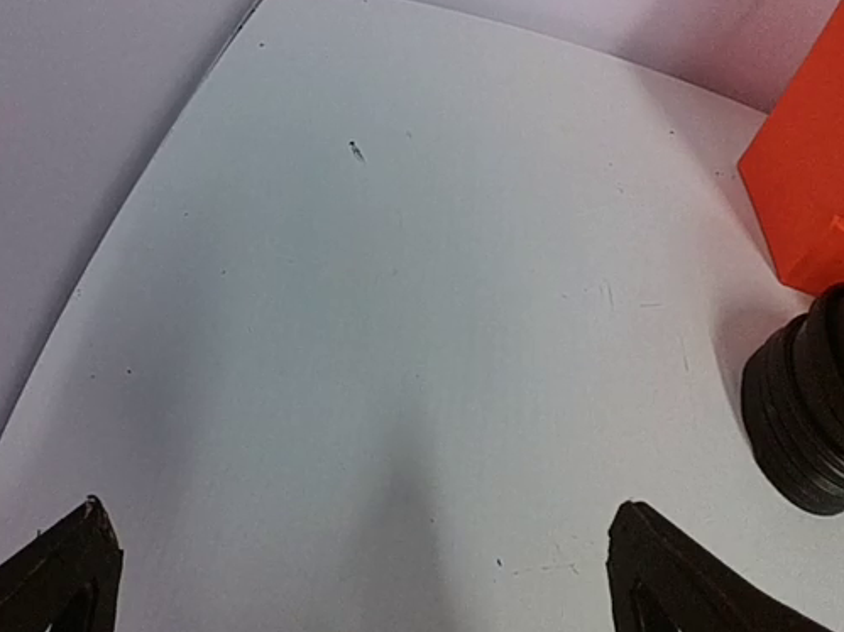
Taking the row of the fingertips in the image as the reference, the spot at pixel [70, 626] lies below it.
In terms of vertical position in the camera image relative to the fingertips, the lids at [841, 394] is further up.
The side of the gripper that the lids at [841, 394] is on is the right.
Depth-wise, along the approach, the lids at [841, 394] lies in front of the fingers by 7 centimetres.
